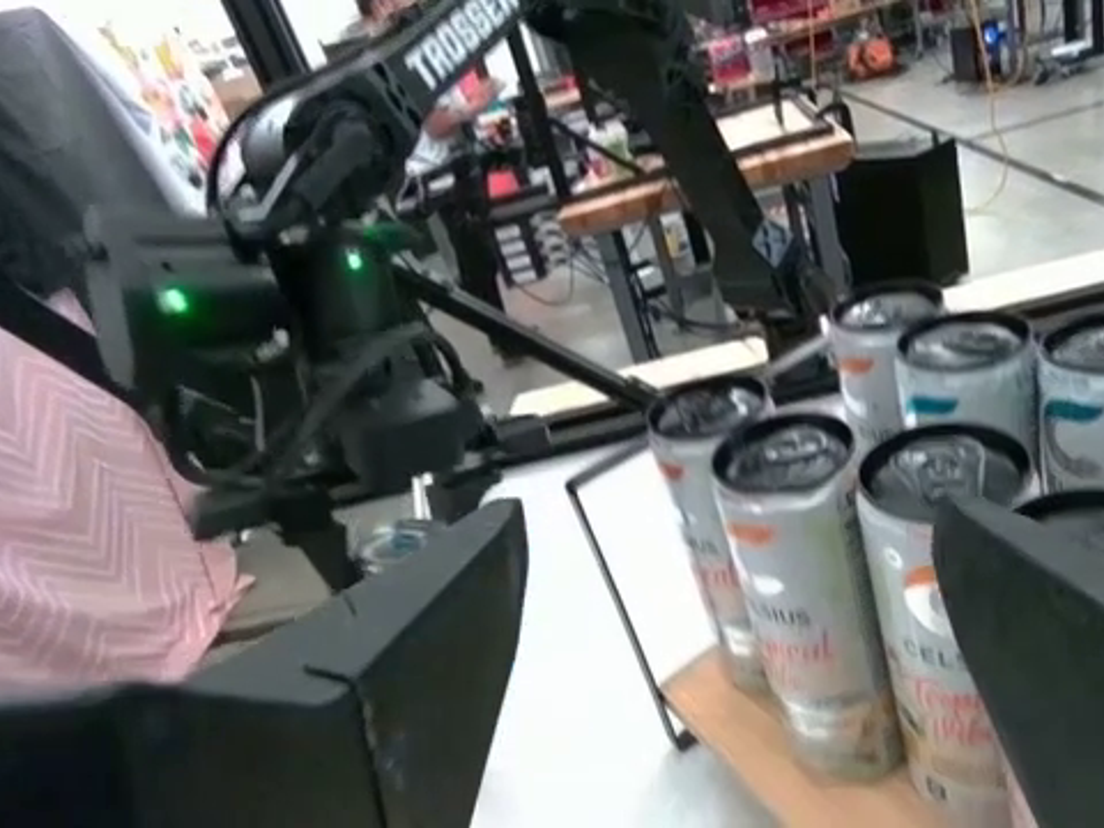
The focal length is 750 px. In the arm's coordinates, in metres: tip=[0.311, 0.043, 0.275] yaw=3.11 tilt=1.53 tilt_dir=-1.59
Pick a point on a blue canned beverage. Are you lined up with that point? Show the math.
Blue canned beverage: pixel (967, 353)
Going straight down, the gripper lands: below the image
Error right in the image ≈ 0.099 m
Error up in the image ≈ 0.189 m
Image right, in the arm's axes = (cos(yaw), sin(yaw)) = (cos(3.11), sin(3.11)) = (-1.000, 0.032)
Image up, in the arm's axes = (-sin(yaw), cos(yaw)) = (-0.032, -1.000)
Move = error right × image right + error up × image up = 0.099 × (-1.000, 0.032) + 0.189 × (-0.032, -1.000) = (-0.105, -0.186) m
Target = tip + move = (0.311, 0.043) + (-0.105, -0.186) = (0.206, -0.143) m
Distance to move = √((-0.105)² + (-0.186)²) = 0.214 m
Lined up (within 0.02 m)? 0.214 ≥ 0.02, so no
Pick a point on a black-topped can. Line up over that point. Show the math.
Black-topped can: pixel (721, 403)
Going straight down, the gripper lands: below the image
Error right in the image ≈ -0.002 m
Error up in the image ≈ 0.204 m
Image right, in the arm's axes = (cos(yaw), sin(yaw)) = (cos(3.11), sin(3.11)) = (-1.000, 0.032)
Image up, in the arm's axes = (-sin(yaw), cos(yaw)) = (-0.032, -1.000)
Move = error right × image right + error up × image up = -0.002 × (-1.000, 0.032) + 0.204 × (-0.032, -1.000) = (-0.005, -0.204) m
Target = tip + move = (0.311, 0.043) + (-0.005, -0.204) = (0.306, -0.161) m
Distance to move = √((-0.005)² + (-0.204)²) = 0.204 m
Already lined up (within 0.02 m)? 0.204 ≥ 0.02, so no
